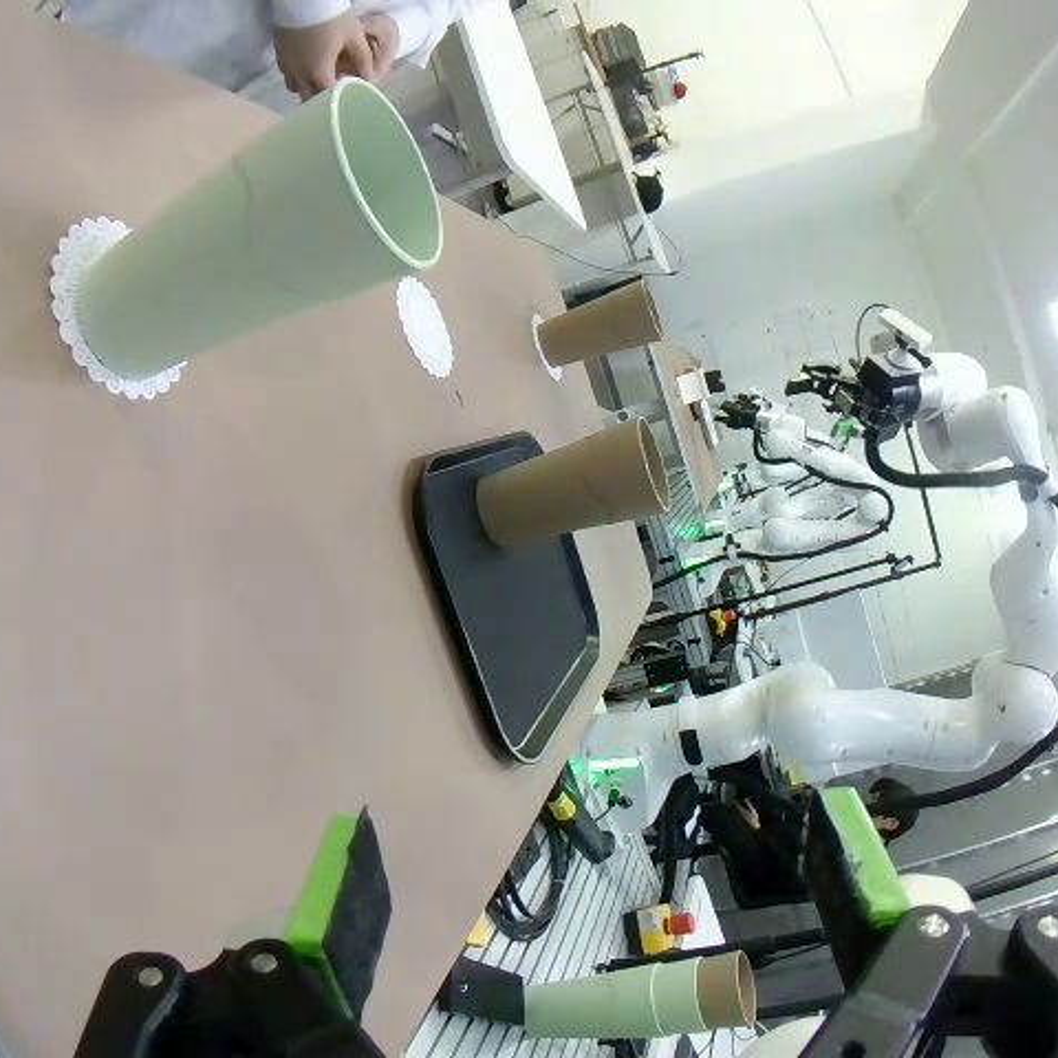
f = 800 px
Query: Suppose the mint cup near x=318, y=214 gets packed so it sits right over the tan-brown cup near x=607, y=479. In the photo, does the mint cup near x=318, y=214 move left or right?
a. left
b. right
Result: b. right
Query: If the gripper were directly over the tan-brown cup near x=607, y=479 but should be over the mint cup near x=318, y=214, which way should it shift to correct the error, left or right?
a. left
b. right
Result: a. left
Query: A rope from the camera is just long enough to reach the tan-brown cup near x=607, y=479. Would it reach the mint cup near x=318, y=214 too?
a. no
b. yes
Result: b. yes
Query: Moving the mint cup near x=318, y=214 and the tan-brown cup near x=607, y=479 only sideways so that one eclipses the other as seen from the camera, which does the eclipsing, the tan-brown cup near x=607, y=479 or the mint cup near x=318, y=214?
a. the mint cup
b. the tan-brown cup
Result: a. the mint cup
